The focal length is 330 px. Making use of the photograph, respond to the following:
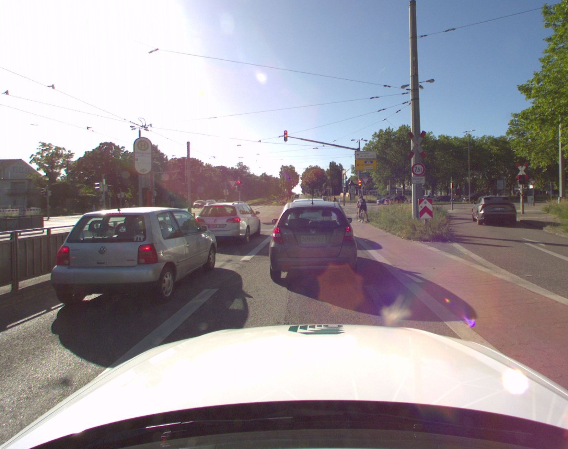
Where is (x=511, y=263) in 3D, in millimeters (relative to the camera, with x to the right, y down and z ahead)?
(5370, 899, 7492)

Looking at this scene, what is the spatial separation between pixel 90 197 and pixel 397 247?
257 feet

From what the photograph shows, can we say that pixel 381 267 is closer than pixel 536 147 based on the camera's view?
Yes

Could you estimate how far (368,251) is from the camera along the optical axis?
9.66m

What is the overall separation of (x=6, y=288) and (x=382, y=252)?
8101 millimetres

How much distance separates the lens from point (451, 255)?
8570mm

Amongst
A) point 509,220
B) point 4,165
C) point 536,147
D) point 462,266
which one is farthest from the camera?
point 4,165

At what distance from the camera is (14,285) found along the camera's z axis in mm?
6163

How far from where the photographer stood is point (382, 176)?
76.7 meters

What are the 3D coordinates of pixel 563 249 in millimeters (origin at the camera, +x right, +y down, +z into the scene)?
(8139, 735, 9091)

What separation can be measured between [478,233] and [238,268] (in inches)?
428

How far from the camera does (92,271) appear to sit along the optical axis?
199 inches

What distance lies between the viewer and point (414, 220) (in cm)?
1414

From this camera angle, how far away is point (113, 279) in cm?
510

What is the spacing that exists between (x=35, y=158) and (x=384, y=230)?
72.2 meters

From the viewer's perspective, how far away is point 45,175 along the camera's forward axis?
64900mm

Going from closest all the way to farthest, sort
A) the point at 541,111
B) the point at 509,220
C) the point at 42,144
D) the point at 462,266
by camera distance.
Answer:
the point at 462,266 → the point at 509,220 → the point at 541,111 → the point at 42,144

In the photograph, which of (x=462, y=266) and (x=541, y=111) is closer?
(x=462, y=266)

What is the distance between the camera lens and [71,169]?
68.6m

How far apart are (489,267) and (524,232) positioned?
28.8 feet

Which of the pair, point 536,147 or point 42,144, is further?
point 42,144

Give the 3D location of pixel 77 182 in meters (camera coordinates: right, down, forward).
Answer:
(-38.12, -7.92, 65.27)

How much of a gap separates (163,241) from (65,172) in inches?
2641
